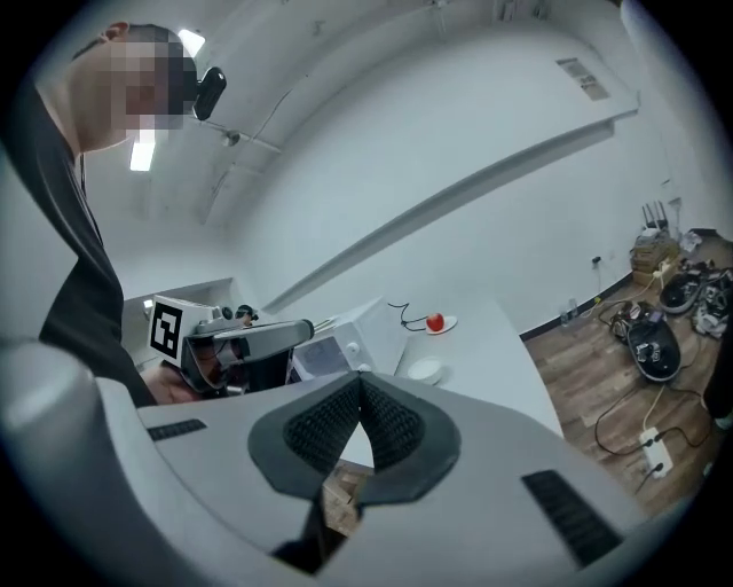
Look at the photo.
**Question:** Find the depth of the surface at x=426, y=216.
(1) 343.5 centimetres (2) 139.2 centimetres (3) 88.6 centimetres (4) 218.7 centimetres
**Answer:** (2)

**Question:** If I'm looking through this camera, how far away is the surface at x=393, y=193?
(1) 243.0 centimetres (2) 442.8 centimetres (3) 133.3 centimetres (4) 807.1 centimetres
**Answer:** (3)

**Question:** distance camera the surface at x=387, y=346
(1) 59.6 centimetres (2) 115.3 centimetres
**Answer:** (1)

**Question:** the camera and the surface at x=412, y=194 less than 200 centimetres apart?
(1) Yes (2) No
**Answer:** (1)

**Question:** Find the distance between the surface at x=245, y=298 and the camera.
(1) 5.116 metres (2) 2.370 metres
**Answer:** (2)

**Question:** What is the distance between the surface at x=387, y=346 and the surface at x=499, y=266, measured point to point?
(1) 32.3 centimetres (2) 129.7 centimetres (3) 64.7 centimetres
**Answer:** (2)

